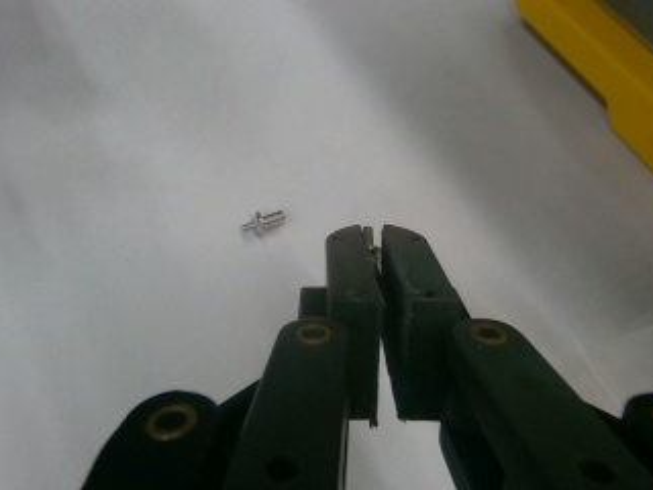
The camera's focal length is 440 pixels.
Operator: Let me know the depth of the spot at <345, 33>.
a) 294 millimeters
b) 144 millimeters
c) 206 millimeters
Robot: c)
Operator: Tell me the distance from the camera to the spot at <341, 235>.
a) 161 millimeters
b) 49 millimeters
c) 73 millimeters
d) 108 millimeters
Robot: d)
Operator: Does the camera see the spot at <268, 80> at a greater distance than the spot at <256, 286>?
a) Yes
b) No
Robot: a)
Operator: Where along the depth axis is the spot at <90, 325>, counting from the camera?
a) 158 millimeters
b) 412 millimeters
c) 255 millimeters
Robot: a)
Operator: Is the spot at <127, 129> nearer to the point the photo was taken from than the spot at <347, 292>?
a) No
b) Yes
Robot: a)
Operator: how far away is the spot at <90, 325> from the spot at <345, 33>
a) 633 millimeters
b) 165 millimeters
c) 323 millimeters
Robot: b)
